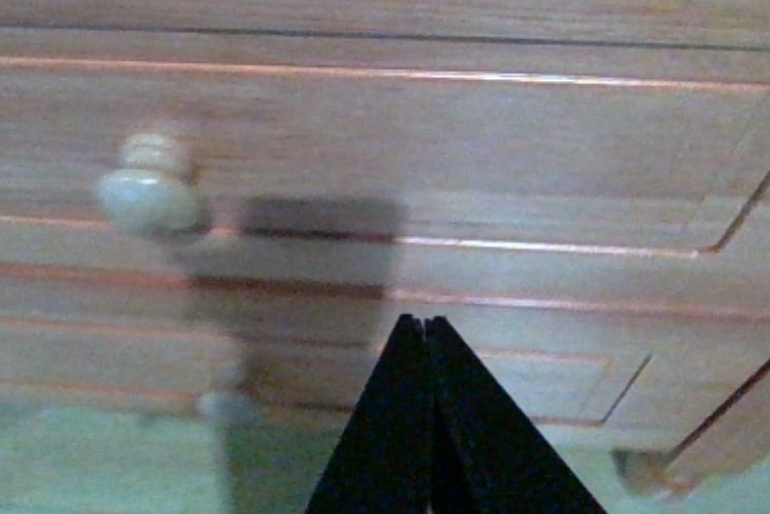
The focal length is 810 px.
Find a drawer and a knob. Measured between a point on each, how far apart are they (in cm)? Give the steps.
Drawer: at (98, 339), depth ≈ 29.7 cm
Knob: at (149, 196), depth ≈ 18.6 cm
Difference across the image ≈ 7.3 cm
Depth difference = 29.7 − 18.6 = 11.1 cm
Total distance = √(difference across the image² + depth difference²) = √(7.3² + 11.1²) = 13.3 cm
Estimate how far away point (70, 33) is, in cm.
16.0
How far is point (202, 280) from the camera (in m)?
0.246
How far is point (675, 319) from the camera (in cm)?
24.3
